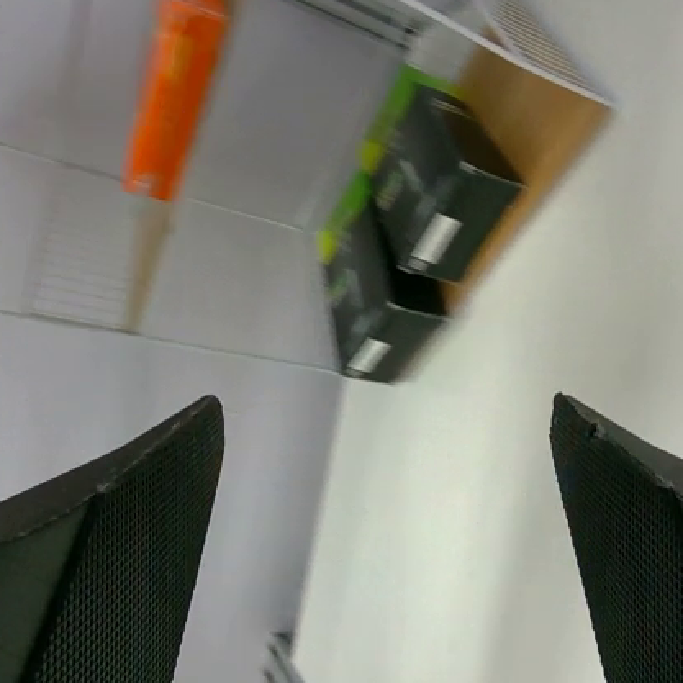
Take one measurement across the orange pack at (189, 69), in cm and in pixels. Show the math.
True span ~ 2.9 cm
Edge pixels: (151, 63), (211, 73)
Apparent span = sqrt((211 - 151)**2 + (73 - 63)**2) = 61 px
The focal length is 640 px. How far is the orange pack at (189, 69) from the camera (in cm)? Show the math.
Distance from the camera = focal length * true span / apparent span = 640 * 2.9 / 61 = 30.4 cm
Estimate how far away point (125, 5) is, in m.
0.623
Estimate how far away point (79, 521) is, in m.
0.082
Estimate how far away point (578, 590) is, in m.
0.380
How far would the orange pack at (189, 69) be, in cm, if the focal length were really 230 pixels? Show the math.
Distance from the camera = focal length * true span / apparent span = 230 * 2.9 / 61 = 10.9 cm
